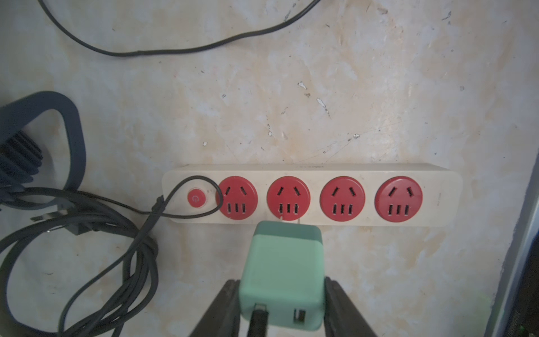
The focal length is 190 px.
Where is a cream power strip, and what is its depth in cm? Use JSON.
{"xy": [438, 198], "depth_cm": 15.3}
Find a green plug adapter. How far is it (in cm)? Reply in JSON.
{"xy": [281, 263], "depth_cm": 9.0}
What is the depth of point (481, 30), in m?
0.147
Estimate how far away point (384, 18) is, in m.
0.150
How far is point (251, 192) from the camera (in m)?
0.160
